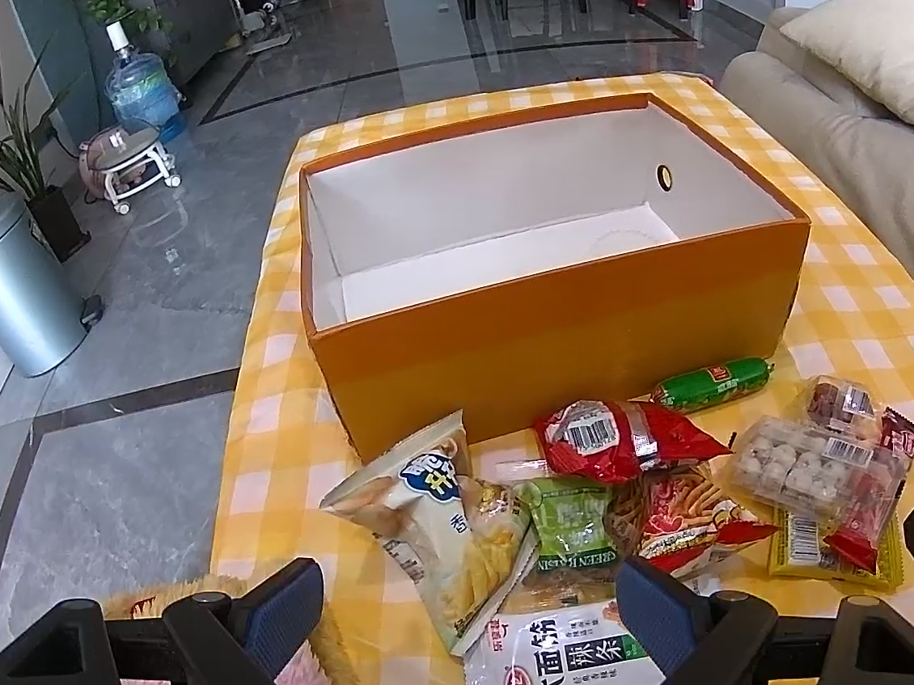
Estimate the camera's range to the orange box. -> 499 mm.
Looking at this picture, how long is the red bag at (594, 440)? -> 88 mm.
The red bag at (594, 440) is how far from the camera? -> 281 mm.
